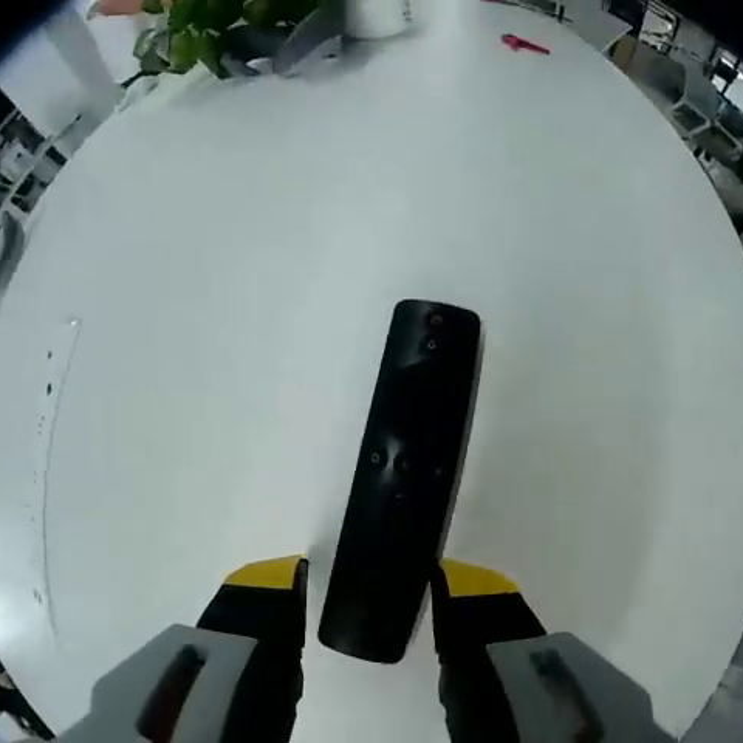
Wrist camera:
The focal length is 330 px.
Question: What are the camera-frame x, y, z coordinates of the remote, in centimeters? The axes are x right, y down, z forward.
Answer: [1.1, 2.6, 11.2]

